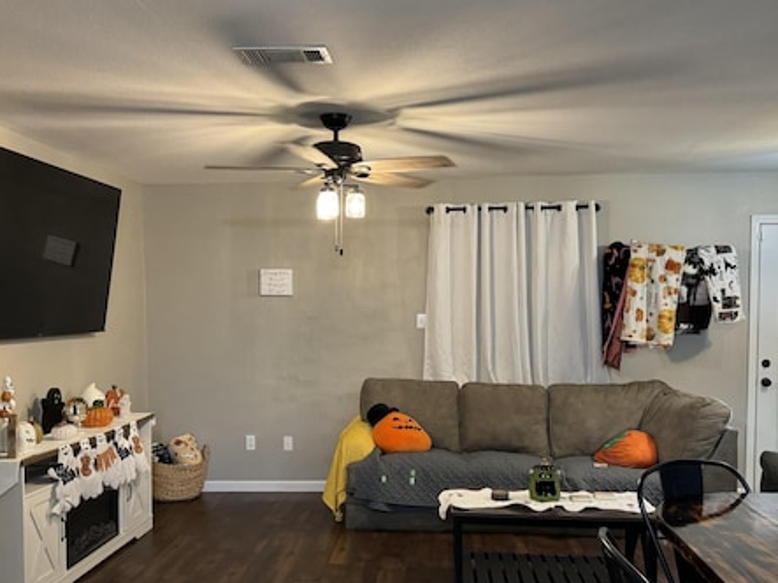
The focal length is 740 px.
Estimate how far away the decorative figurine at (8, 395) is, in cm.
356.1
